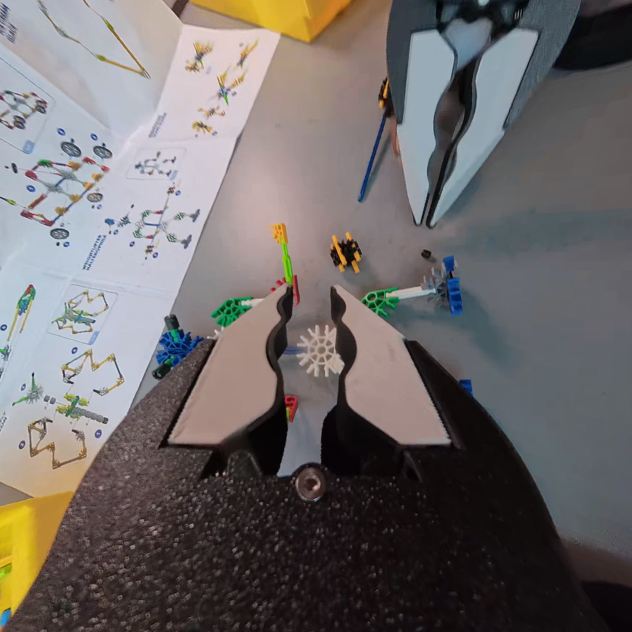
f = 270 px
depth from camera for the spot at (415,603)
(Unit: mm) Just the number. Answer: 39
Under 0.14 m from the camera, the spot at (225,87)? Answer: No
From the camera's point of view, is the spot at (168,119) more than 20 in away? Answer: No
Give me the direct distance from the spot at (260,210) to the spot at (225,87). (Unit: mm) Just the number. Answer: 202
